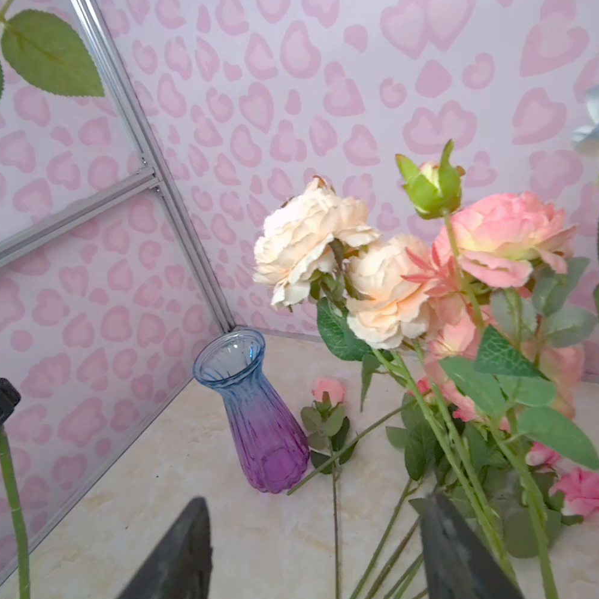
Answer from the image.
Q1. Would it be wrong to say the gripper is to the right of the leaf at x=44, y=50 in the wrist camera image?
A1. no

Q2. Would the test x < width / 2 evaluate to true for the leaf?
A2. yes

